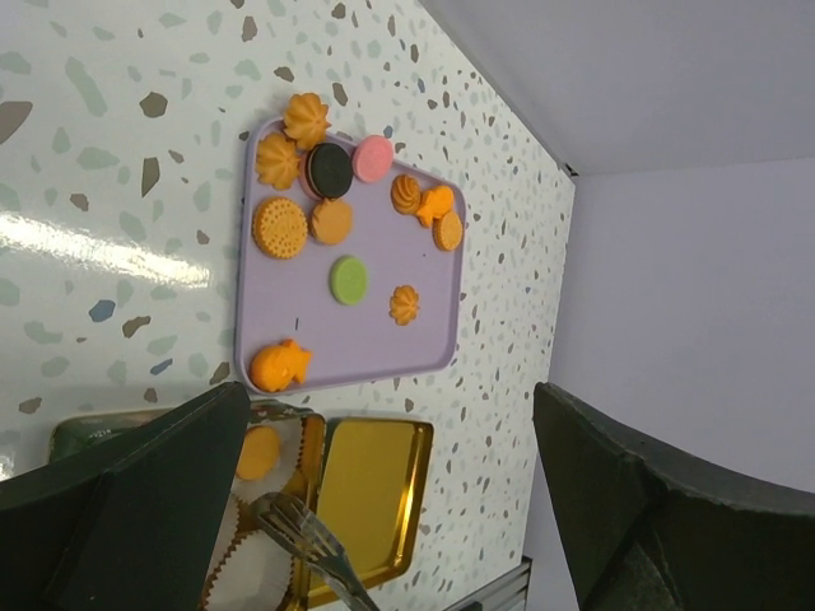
How far off is the lavender tray at x=369, y=337 from the hand's fingertips? roughly 35.3 cm
